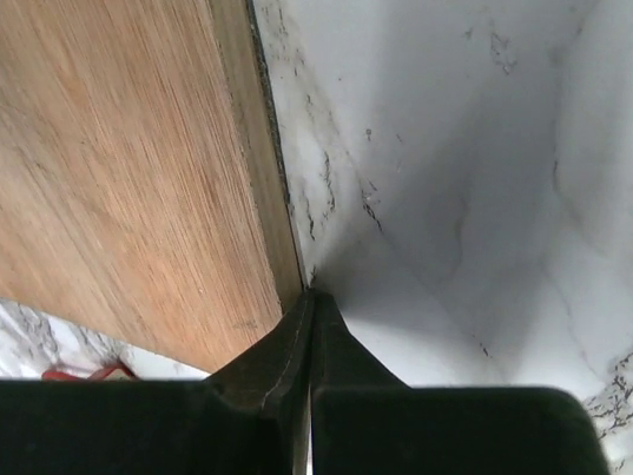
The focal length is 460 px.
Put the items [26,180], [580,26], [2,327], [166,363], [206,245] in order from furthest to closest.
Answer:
[2,327], [166,363], [26,180], [206,245], [580,26]

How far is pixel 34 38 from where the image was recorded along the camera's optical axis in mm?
124

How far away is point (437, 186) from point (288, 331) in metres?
0.049

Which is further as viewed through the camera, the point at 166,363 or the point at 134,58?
the point at 166,363

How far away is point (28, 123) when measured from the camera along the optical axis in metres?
0.147

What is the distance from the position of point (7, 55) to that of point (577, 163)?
150 millimetres

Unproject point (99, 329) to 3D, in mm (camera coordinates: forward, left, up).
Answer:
(216, 100, -43)

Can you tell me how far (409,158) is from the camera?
0.108m

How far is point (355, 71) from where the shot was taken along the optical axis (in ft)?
0.336

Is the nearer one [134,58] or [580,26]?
[580,26]

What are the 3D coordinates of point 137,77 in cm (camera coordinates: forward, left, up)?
(11.5, 4.4, 3.9)

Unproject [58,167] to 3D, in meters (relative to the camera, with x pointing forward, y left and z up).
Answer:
(0.154, 0.084, 0.023)

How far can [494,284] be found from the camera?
0.383ft

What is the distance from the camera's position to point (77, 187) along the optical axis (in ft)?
0.511

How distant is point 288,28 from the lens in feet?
0.342

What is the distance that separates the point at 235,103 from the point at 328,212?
39 mm

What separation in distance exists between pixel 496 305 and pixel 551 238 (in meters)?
0.026

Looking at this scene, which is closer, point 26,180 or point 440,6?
point 440,6

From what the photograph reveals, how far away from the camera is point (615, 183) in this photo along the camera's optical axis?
0.293 ft

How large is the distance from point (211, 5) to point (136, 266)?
0.101m

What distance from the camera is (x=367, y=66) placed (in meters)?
0.100

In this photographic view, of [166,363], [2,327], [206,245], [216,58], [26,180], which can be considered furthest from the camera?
[2,327]

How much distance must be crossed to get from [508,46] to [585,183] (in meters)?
0.032
